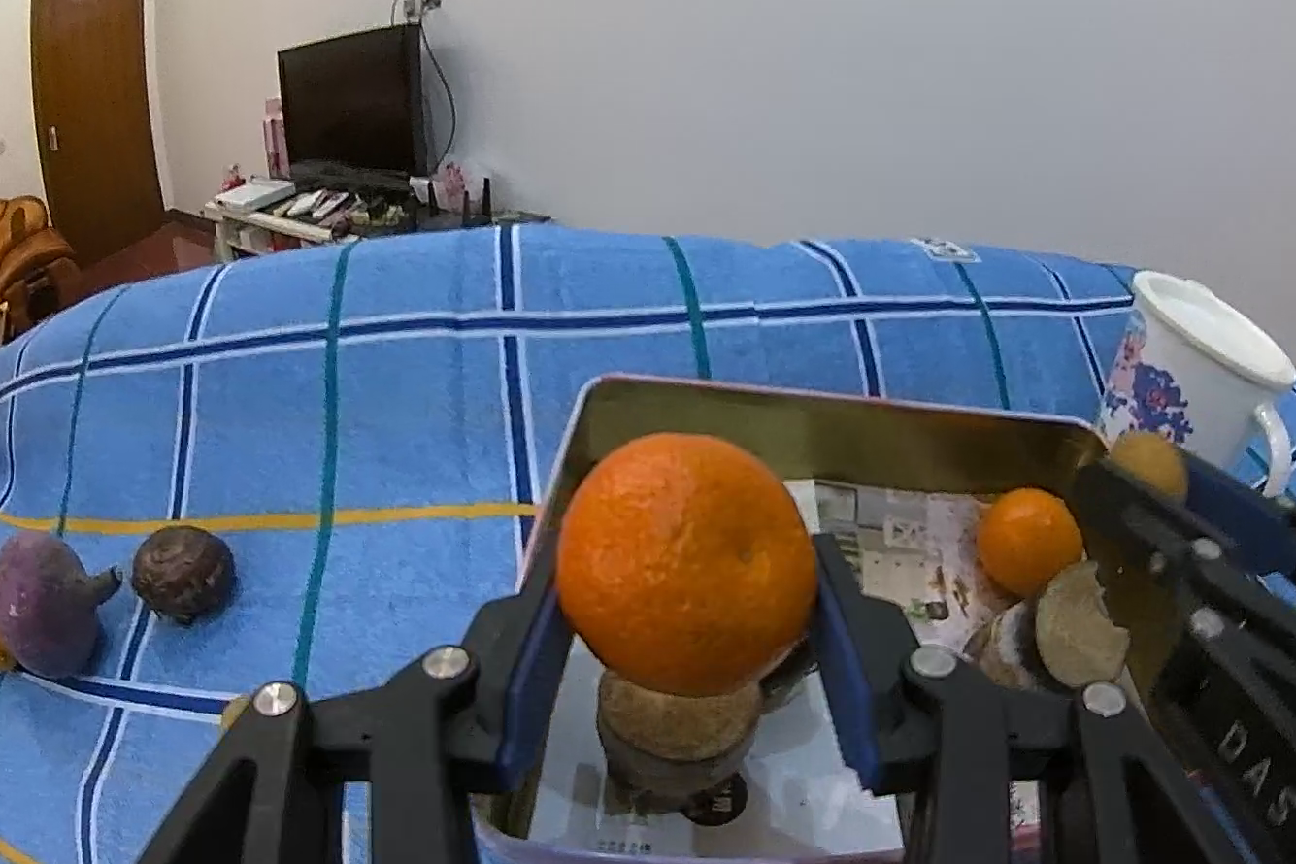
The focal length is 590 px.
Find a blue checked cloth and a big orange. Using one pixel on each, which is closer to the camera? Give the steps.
Blue checked cloth: pixel (288, 395), depth ≈ 20.5 cm
Big orange: pixel (682, 552), depth ≈ 8.5 cm
Compare the depths: 8.5 < 20.5
Closer: big orange
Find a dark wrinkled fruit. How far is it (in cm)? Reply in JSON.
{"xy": [191, 566], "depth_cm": 13.8}
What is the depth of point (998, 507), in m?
0.19
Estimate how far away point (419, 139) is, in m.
1.39
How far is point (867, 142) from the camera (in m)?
1.06
